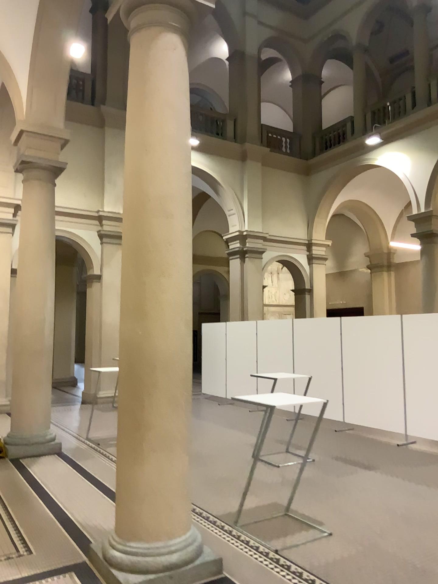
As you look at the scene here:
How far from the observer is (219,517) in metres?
4.30

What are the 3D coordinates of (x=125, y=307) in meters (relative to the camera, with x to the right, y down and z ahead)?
(-0.66, 0.16, 3.47)

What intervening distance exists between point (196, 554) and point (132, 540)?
0.44 m

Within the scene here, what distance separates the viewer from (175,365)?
3365 mm

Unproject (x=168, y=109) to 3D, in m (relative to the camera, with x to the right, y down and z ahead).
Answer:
(-0.36, -1.28, 3.52)

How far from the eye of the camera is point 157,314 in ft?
11.0

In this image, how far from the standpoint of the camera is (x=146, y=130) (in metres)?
3.54

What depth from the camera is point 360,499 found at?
4.69 metres

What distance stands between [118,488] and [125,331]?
42.8 inches

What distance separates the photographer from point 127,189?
355cm

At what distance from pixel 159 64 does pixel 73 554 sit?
12.1 feet

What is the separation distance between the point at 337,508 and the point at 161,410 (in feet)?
7.37

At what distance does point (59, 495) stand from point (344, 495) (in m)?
2.86

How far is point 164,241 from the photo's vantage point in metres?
3.41

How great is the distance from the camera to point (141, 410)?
10.9 ft

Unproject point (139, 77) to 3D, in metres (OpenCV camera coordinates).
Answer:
(-0.60, -1.57, 3.66)

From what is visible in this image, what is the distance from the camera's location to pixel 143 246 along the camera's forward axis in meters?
3.42
